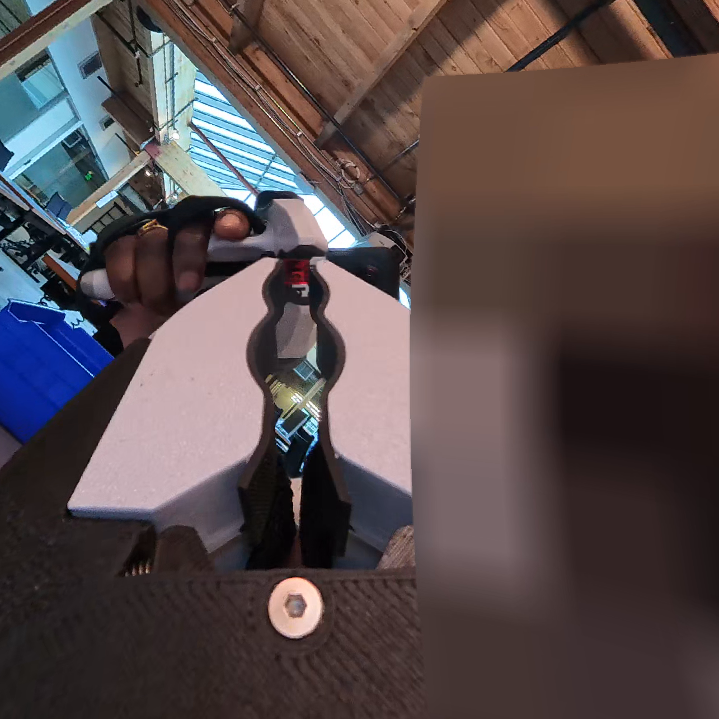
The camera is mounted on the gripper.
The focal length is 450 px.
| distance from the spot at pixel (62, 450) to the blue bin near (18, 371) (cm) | 50 |
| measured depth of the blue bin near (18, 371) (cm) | 45 |
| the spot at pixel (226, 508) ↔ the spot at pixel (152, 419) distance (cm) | 2 |
